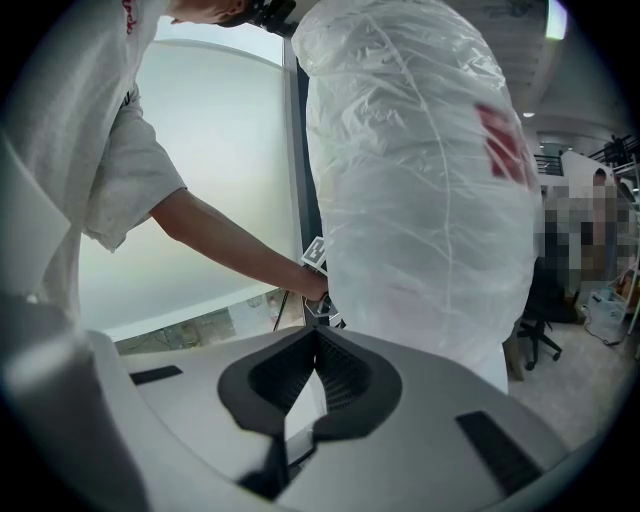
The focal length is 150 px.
| measured distance the plastic bag at 421,180 to the point at 253,189 | 0.657 metres. |
| nearer to lens (the point at 253,189 / the point at 326,360) | The point at 326,360. |
| camera range to the point at 379,159 | 0.085 metres. |
| depth at the point at 406,280 | 0.080 metres. |
| the point at 334,342 depth (from camera) | 0.079 metres. |
